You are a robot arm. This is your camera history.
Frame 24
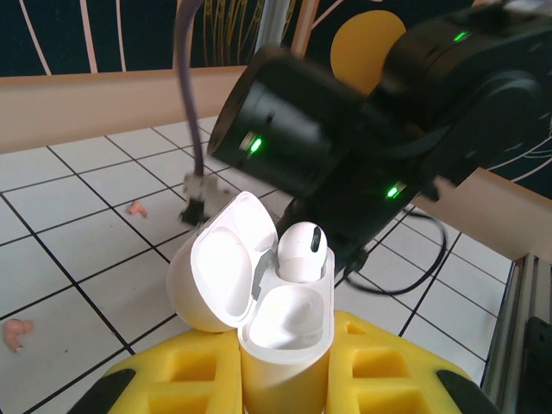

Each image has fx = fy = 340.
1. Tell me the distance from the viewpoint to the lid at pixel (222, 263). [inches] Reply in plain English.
Depth: 3.3 inches.
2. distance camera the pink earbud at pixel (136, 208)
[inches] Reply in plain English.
I'd say 19.2 inches.
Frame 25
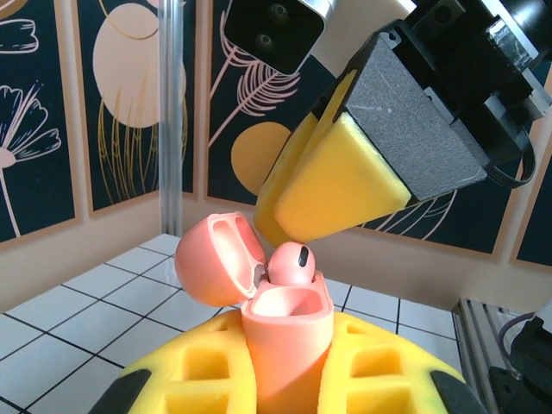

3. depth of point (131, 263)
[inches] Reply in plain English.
About 28.9 inches.
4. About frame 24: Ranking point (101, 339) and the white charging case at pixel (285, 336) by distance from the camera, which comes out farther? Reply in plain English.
I'd go with point (101, 339).
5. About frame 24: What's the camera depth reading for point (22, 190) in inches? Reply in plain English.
Estimated at 18.4 inches.
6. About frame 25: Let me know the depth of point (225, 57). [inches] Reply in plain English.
Roughly 30.3 inches.
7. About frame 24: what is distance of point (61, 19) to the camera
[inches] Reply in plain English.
About 19.8 inches from the camera.
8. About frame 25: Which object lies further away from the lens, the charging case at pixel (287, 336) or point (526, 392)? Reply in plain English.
Point (526, 392) is the more distant one.
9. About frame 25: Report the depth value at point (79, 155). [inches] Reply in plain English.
I'd say 25.4 inches.
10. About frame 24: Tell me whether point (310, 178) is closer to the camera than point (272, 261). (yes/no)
no
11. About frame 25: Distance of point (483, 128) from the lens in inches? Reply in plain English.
I'd say 4.9 inches.
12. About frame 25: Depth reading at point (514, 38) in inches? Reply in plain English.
About 4.6 inches.
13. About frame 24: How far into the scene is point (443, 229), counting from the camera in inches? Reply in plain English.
The depth is 26.2 inches.
